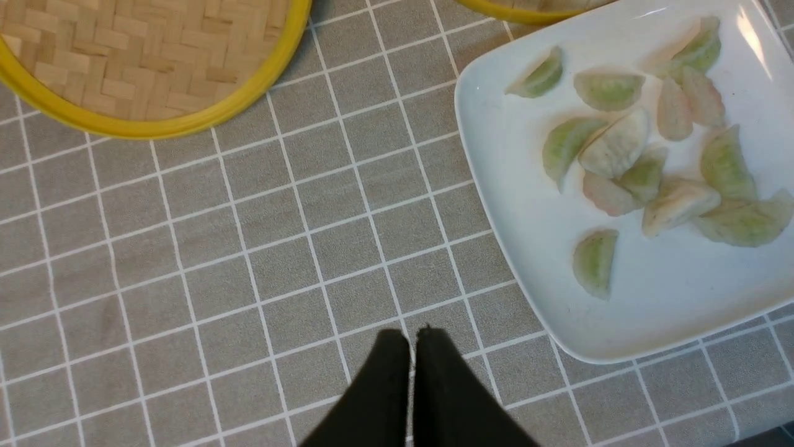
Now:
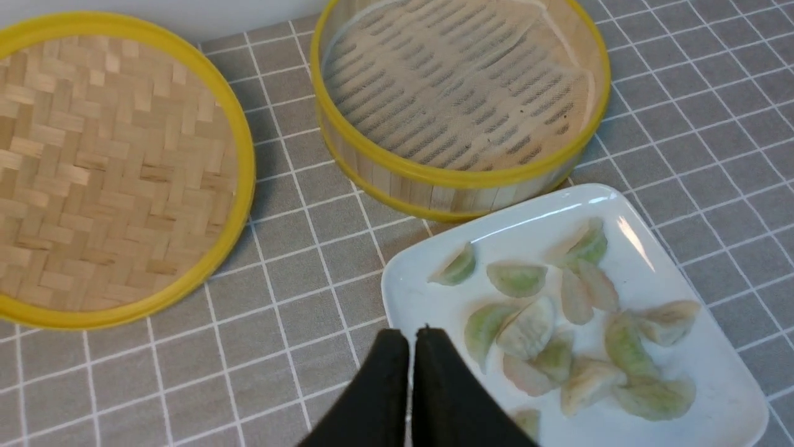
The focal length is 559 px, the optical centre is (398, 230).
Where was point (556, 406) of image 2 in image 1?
[637, 226]
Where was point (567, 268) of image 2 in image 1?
[669, 77]
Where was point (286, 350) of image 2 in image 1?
[353, 165]
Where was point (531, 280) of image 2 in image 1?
[625, 92]
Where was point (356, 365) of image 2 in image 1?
[425, 182]
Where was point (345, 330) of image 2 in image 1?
[413, 146]
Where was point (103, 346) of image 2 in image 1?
[171, 156]
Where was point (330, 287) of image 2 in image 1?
[397, 99]
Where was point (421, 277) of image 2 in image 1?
[498, 89]
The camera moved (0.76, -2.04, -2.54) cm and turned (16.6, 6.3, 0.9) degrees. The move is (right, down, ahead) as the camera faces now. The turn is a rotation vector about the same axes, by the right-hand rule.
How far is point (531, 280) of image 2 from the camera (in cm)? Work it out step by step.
In image 1: (625, 92)
Lens distortion: small
Corrected for the turn = (625, 92) rotated by (-16.6, -6.3, -0.9) degrees = (550, 256)
Parallax in y = 256 - 280 = -24 px
Pixels from centre = 256 - 230 = 26 px
Depth = (focal length * move down - pixels from centre * move ahead) / parallax = (559 * (-2.04) - 26 * (-2.54)) / (-24) = (-1140.36 - (-66.04)) / (-24) = -1074.32 / (-24) = 44.8 cm
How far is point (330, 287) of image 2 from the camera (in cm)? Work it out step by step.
In image 1: (397, 99)
Lens distortion: small
Corrected for the turn = (397, 99) rotated by (-16.6, -6.3, -0.9) degrees = (335, 264)
Parallax in y = 264 - 287 = -23 px
Pixels from centre = 264 - 230 = 34 px
Depth = (focal length * move down - pixels from centre * move ahead) / parallax = (559 * (-2.04) - 34 * (-2.54)) / (-23) = (-1140.36 - (-86.36)) / (-23) = -1054 / (-23) = 45.8 cm
